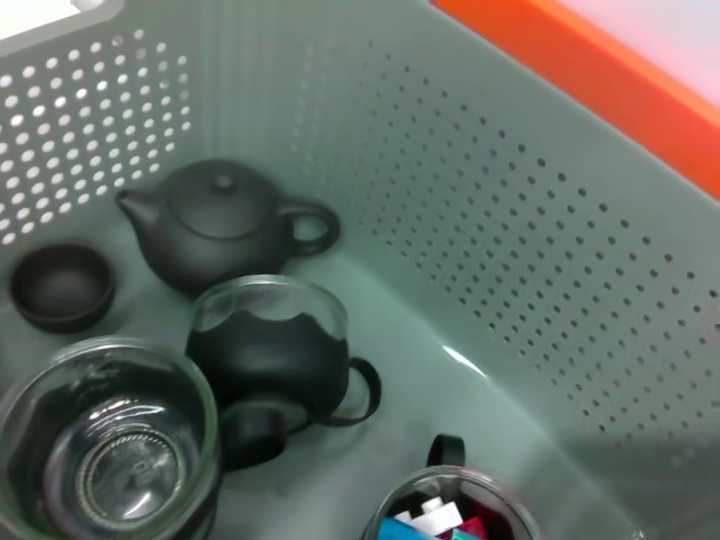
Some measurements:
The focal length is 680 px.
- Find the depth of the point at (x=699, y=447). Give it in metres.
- 0.295 m
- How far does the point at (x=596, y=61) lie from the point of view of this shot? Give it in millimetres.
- 236 mm
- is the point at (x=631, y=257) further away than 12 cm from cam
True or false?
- true
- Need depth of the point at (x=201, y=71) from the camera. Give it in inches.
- 13.6 in
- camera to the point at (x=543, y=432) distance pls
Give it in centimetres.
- 35.7 cm
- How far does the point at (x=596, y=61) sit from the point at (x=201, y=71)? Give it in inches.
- 7.7 in
